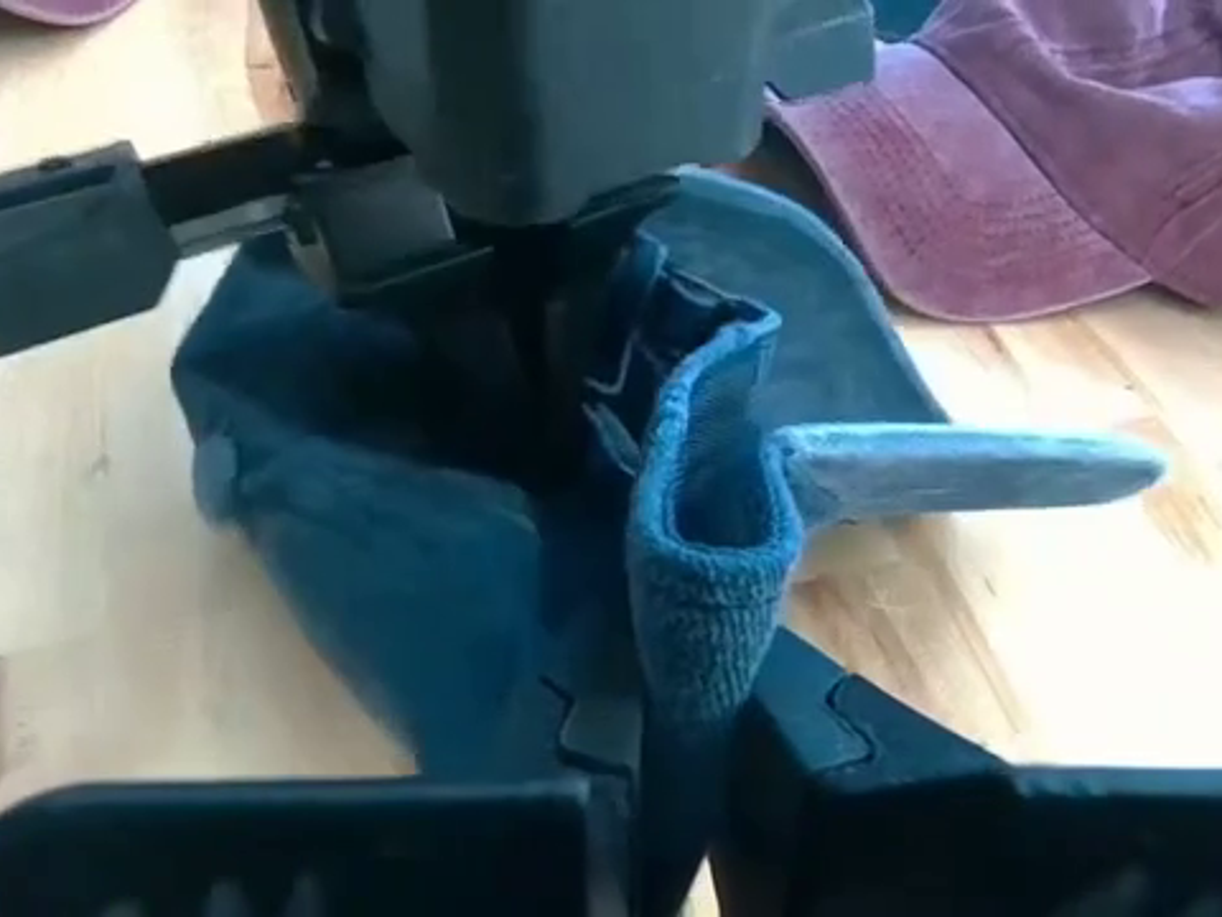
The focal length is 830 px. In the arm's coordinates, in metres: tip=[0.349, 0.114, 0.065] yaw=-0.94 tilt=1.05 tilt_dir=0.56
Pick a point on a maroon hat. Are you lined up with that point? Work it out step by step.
Maroon hat: pixel (1090, 149)
Where the gripper would land if lowered straight down: (601, 790)
Gap right in the image ≈ 0.167 m
Gap up in the image ≈ 0.208 m
Image right, in the arm's axes = (cos(yaw), sin(yaw)) = (cos(-0.94), sin(-0.94)) = (0.590, -0.808)
Image up, in the arm's axes = (-sin(yaw), cos(yaw)) = (0.808, 0.590)
Move = gap right * image right + gap up * image up = 0.167 * (0.590, -0.808) + 0.208 * (0.808, 0.590) = (0.267, -0.012) m
Target = tip + move = (0.349, 0.114) + (0.267, -0.012) = (0.616, 0.102) m
Length of the move = sqrt(0.267^2 + (-0.012)^2) = 0.267 m
Lined up (within 0.02 m)? 0.267 >= 0.02, so no
